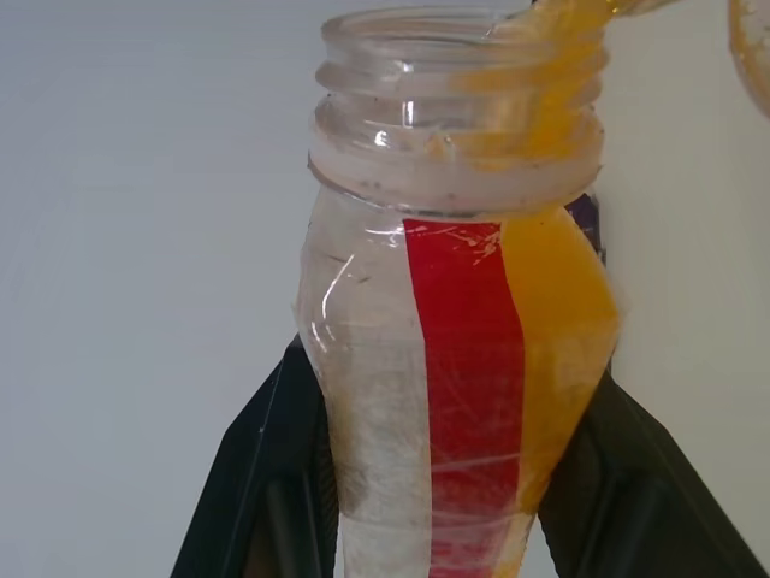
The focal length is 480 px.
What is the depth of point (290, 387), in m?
0.07
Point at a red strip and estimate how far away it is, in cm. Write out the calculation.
Position in the image: (485, 394)
Opposite edges: (429, 400), (523, 393)
Size in pixels = sqrt((523 - 429)^2 + (400 - 393)^2) = 94 px
Physical size: about 1.2 cm
Distance from the camera = focal length * physical size / size in pixels = 480 * 1.2 / 94 = 6.1 cm
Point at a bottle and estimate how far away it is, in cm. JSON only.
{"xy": [466, 412], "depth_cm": 6.1}
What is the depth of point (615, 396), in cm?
6.4
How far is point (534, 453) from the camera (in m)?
0.07
